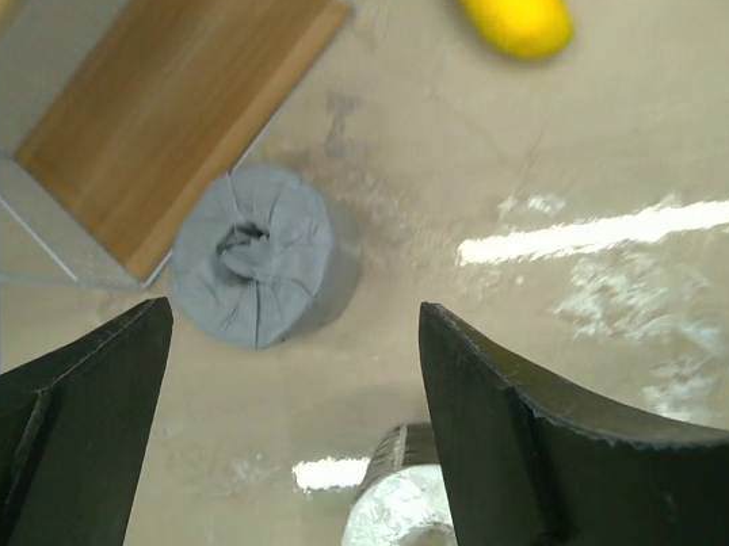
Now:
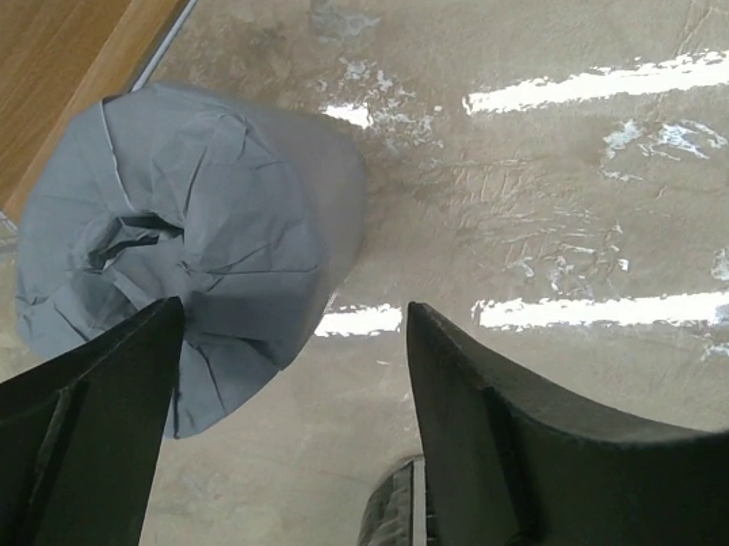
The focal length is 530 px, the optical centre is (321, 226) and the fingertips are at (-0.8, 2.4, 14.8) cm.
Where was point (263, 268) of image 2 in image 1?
[306, 244]
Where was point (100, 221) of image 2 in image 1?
[224, 228]
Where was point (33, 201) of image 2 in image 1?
[186, 222]
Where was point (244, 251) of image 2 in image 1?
[298, 235]
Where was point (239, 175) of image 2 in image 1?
[296, 200]
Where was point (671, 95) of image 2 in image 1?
[530, 181]
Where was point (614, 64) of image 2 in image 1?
[497, 166]
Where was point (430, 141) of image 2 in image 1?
[398, 213]
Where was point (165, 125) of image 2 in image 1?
[261, 180]
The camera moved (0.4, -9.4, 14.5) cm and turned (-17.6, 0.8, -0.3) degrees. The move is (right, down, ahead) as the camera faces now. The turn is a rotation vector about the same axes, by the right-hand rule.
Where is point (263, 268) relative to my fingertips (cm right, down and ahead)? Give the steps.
Match in image 1: (306, 244)
Lens distortion: small
With the camera's turn undone = (306, 244) rotated by (17.6, -0.8, 0.3) degrees = (298, 77)
Shift in y = 77 − 268 = -191 px
Pixels from centre = 77 − 226 = -149 px
Depth = (focal length × move down − pixels from centre × move ahead) ÷ shift = (530 × (-9.4) − (-149) × 14.5) ÷ (-191) = (-4982 − (-2160.5)) ÷ (-191) = -2821.5 ÷ (-191) = 14.8 cm
Right of the camera = (x − centre x) × depth ÷ focal length = (263 − 321) × 14.8 ÷ 530 = -1.6 cm
Down from the camera = (y − centre y) × depth ÷ focal length = (268 − 226) × 14.8 ÷ 530 = 1.2 cm
Offset = (right, down, depth) − fingertips = (-1.6, 1.2, 14.8) − (-0.8, 2.4, 14.8) = (-0.8, -1.2, 0.0) cm
Between the fingers? maybe
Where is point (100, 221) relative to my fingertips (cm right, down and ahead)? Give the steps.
Match in image 1: (224, 228)
Lens distortion: small
With the camera's turn undone = (224, 228) rotated by (17.6, -0.8, 0.3) degrees = (212, 59)
Shift in y = 59 − 221 = -162 px
Pixels from centre = 59 − 226 = -167 px
Depth = (focal length × move down − pixels from centre × move ahead) ÷ shift = (530 × (-9.4) − (-167) × 14.5) ÷ (-162) = (-4982 − (-2421.5)) ÷ (-162) = -2560.5 ÷ (-162) = 15.8 cm
Right of the camera = (x − centre x) × depth ÷ focal length = (100 − 321) × 15.8 ÷ 530 = -6.6 cm
Down from the camera = (y − centre y) × depth ÷ focal length = (221 − 226) × 15.8 ÷ 530 = -0.1 cm
Offset = (right, down, depth) − fingertips = (-6.6, -0.1, 15.8) − (-0.8, 2.4, 14.8) = (-5.8, -2.5, 1.0) cm
Between the fingers? no
